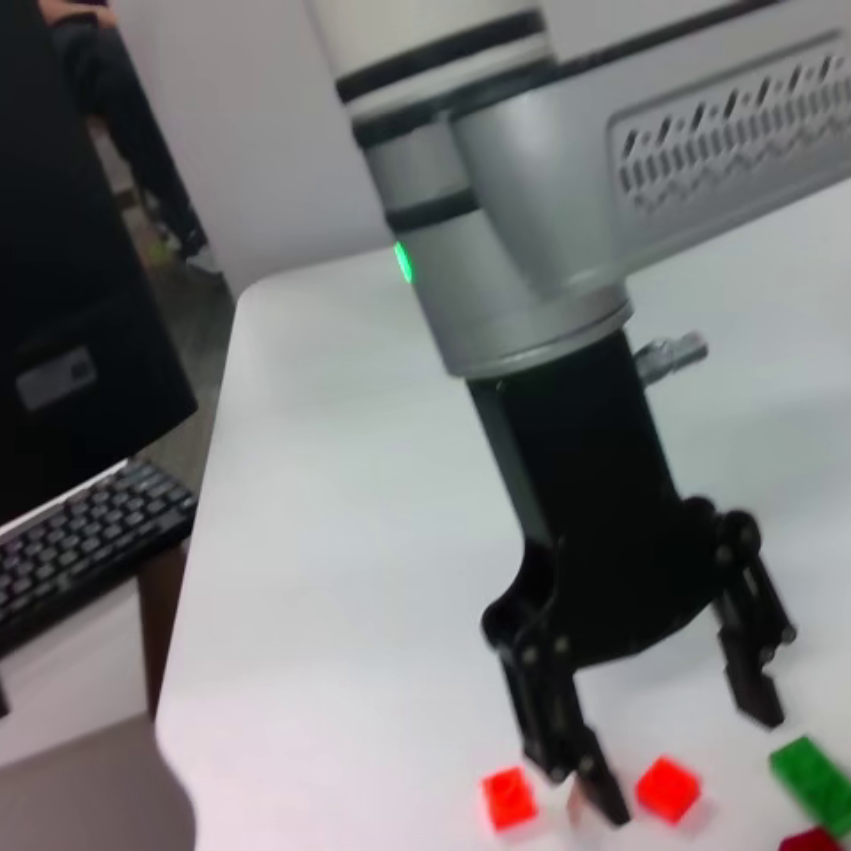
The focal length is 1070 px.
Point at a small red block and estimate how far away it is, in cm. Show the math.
Location: (669, 789)
Edges: (647, 773), (690, 807)
Apparent size = √((690 - 647)² + (807 - 773)²) = 55 px
Real size ≈ 1.8 cm
Distance from the camera = focal length · real size / apparent size = 1070 · 1.8 / 55 = 35.0 cm
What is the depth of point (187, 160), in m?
0.712
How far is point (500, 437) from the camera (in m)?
0.285
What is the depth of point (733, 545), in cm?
31.1
